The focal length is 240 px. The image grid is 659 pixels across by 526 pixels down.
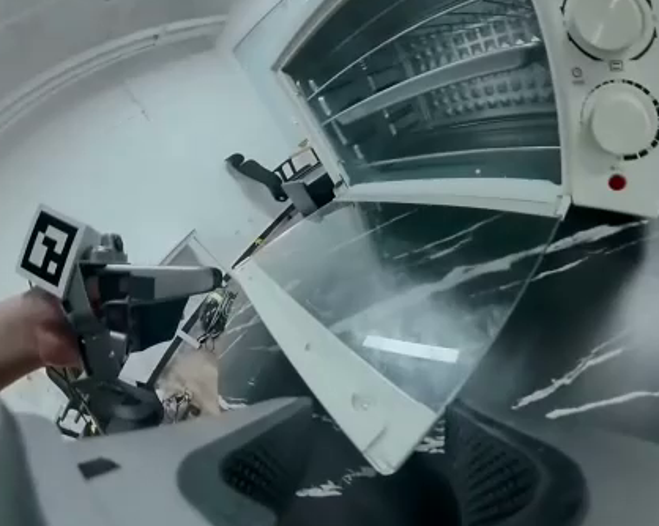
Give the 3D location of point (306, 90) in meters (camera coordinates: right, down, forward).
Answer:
(-0.043, -0.256, 0.321)

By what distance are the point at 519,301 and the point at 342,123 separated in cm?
34.2

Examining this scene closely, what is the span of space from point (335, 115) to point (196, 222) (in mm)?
2770

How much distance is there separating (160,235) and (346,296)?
282.8 cm

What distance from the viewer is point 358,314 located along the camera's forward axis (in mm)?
197

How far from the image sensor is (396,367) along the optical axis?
0.469ft

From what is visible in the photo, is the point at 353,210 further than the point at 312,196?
No

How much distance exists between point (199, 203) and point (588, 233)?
10.314 ft

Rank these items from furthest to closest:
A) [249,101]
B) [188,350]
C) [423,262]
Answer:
[249,101], [188,350], [423,262]

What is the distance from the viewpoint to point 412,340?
153mm

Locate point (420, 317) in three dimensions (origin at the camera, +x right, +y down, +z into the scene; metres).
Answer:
(0.067, 0.040, 0.164)

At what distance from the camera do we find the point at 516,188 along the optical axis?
168 mm

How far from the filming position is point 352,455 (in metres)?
0.122

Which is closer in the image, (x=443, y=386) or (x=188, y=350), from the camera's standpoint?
(x=443, y=386)

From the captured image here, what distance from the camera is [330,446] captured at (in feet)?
0.441

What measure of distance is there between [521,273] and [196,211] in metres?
3.077

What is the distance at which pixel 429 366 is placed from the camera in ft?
0.434

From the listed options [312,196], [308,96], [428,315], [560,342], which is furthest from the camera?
[312,196]

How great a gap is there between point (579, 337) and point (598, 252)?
7.7cm

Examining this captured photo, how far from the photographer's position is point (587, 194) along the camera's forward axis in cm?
10.9

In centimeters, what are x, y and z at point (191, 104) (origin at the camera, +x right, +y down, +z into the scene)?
(-173.0, -190.6, 252.5)

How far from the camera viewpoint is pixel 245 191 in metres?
3.082
